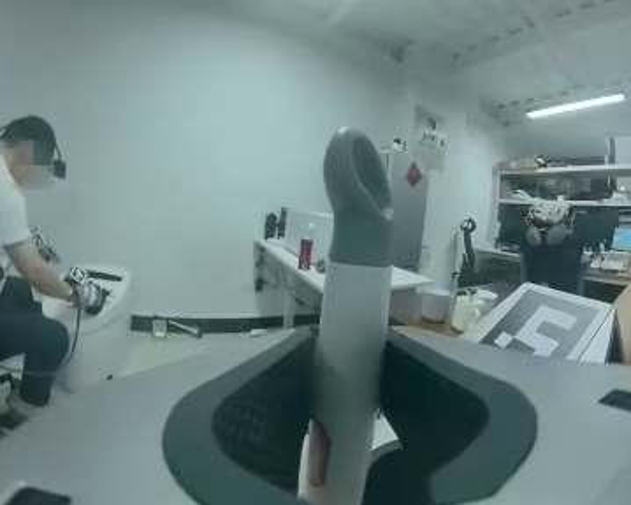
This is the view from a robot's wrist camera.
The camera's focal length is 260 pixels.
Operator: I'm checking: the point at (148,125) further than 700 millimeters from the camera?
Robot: yes
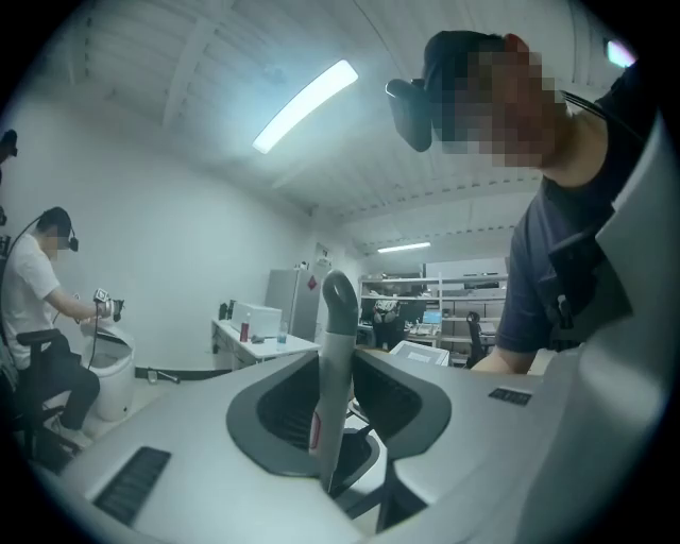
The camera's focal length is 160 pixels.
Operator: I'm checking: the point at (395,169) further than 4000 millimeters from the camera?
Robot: no
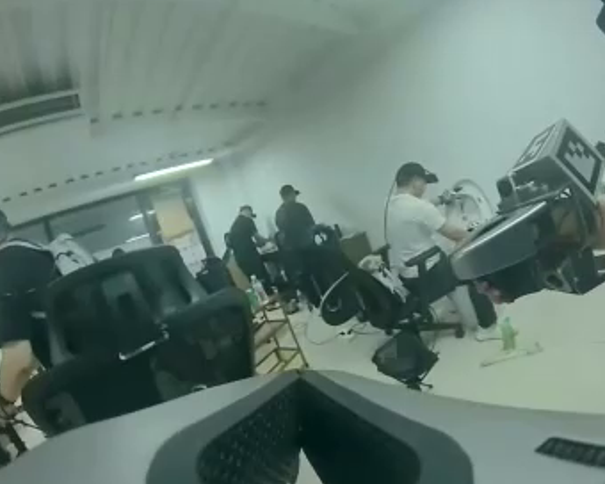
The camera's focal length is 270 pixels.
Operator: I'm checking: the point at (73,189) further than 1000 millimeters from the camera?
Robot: yes
